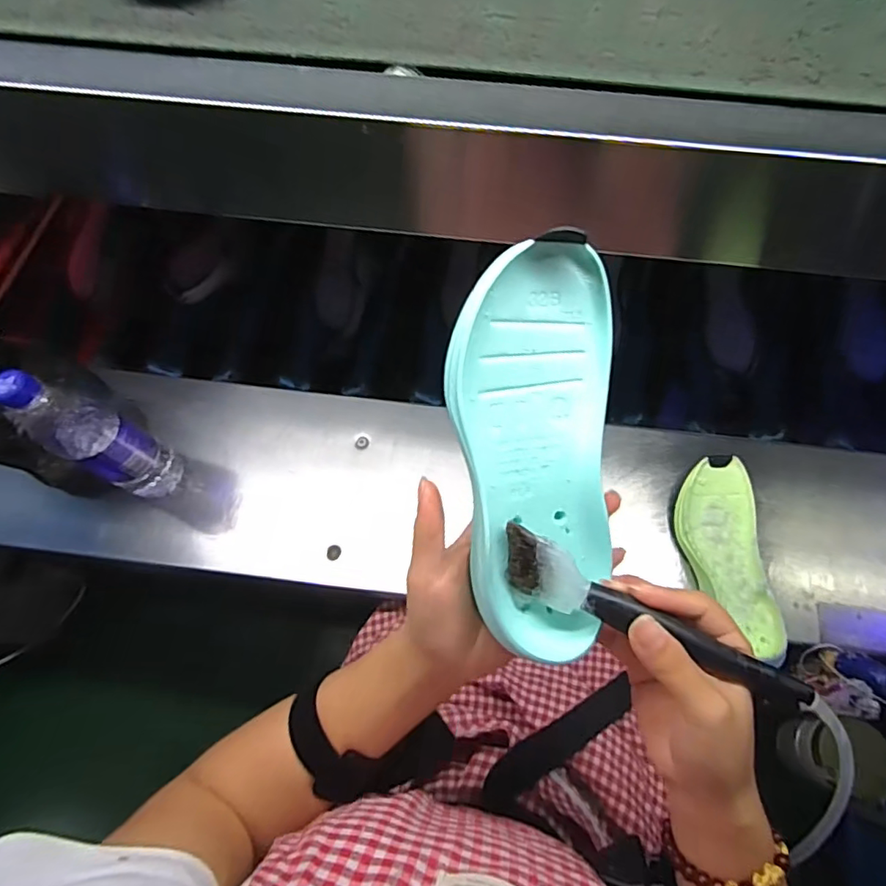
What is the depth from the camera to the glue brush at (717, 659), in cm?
28.1
